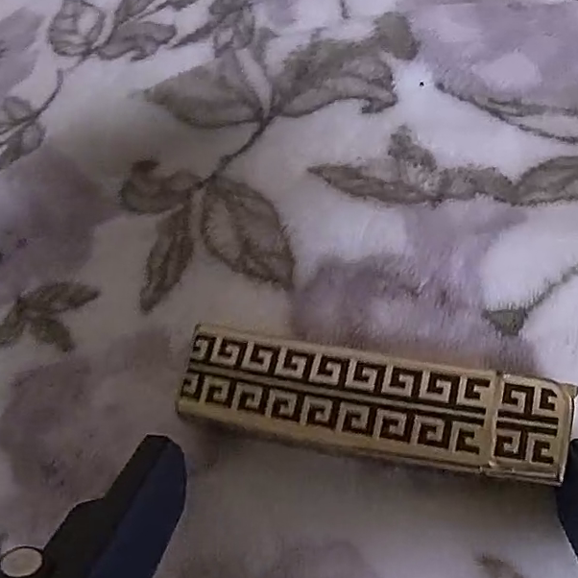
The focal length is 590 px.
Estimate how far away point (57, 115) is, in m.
0.178
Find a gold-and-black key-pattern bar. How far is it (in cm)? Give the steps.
Pixel: (352, 402)
Endpoints: (367, 455), (383, 355)
Size in pixels = sqrt((383 - 367)^2 + (455 - 355)^2) = 101 px
True size ≈ 2.0 cm
Distance = focal length * true size / size in pixels = 590 * 2.0 / 101 = 11.7 cm
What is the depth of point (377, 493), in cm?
11.7
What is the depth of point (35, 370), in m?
0.138
